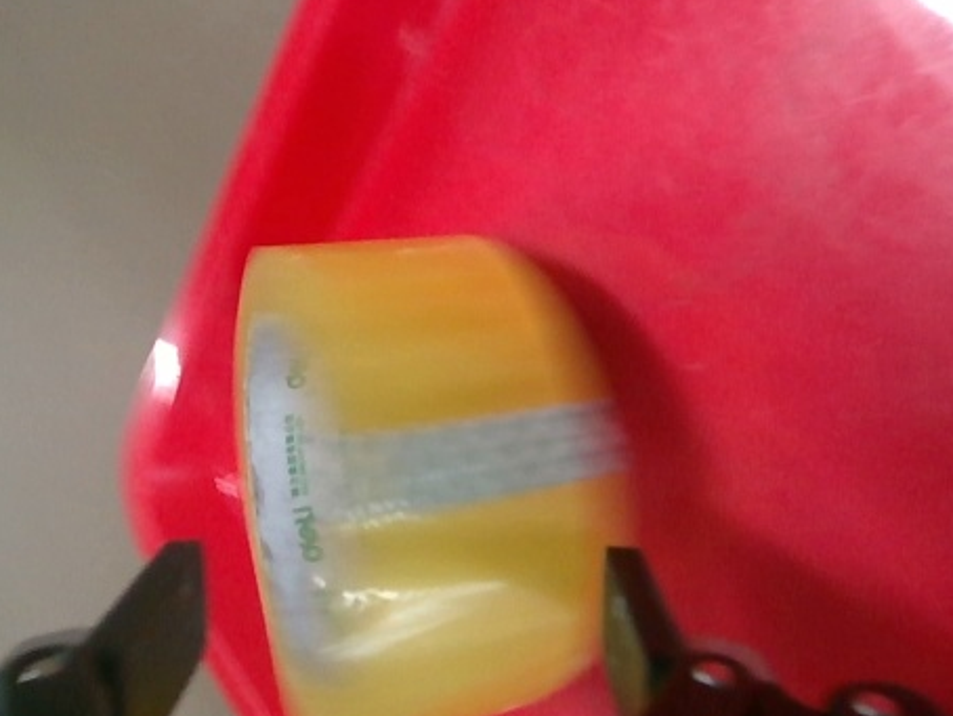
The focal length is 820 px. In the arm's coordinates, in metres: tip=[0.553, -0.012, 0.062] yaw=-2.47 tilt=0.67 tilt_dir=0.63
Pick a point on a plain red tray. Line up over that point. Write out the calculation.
Plain red tray: at (763, 47)
Where the gripper would land: (409, 576)
Gap right in the image ≈ 0.048 m
Gap up in the image ≈ 0.107 m
Image right, in the arm's axes = (cos(yaw), sin(yaw)) = (cos(-2.47), sin(-2.47)) = (-0.783, -0.622)
Image up, in the arm's axes = (-sin(yaw), cos(yaw)) = (0.622, -0.783)
Move = gap right × image right + gap up × image up = 0.048 × (-0.783, -0.622) + 0.107 × (0.622, -0.783) = (0.029, -0.114) m
New position = tip + move = (0.553, -0.012) + (0.029, -0.114) = (0.582, -0.126) m
Distance to move = √(0.029² + (-0.114)²) = 0.118 m
Lined up before the move (within 0.02 m)? 0.118 ≥ 0.02, so no
